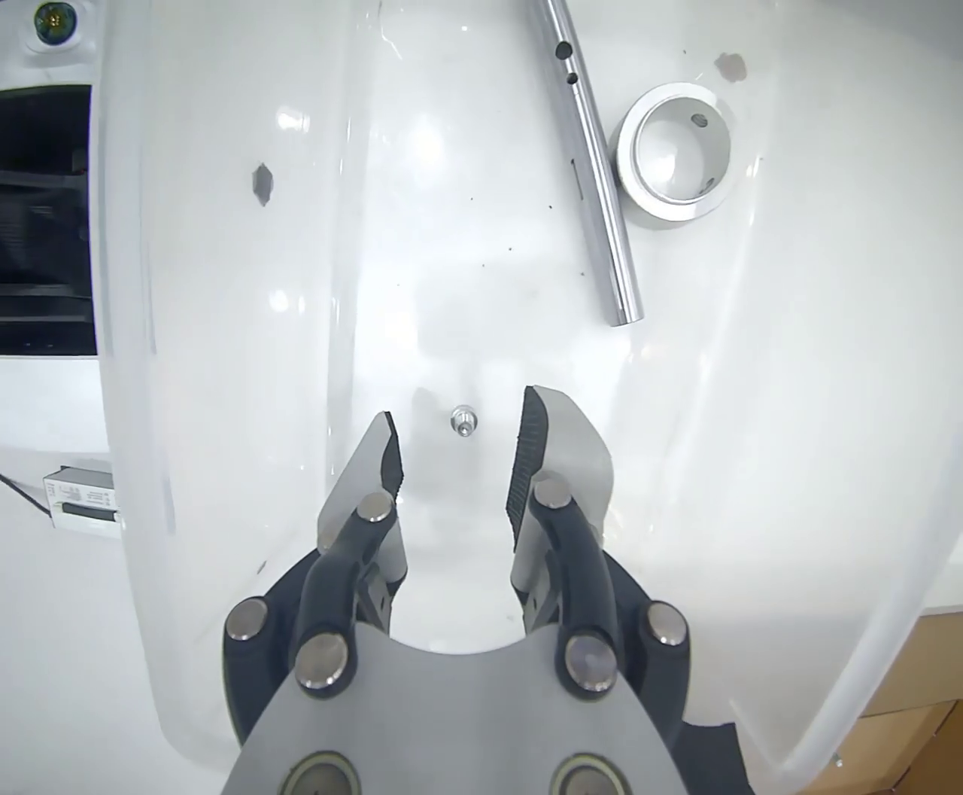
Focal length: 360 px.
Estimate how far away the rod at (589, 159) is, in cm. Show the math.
Actual span ≈ 1.5 cm
Edges: (571, 164), (607, 155)
Span in pixels = √((607 − 571)² + (164 − 155)²) = 37 px
Distance from the camera = focal length × actual span / span in pixels = 360 × 1.5 / 37 = 14.6 cm
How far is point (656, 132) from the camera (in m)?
0.145
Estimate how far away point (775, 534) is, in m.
0.193
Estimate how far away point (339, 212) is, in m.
0.151
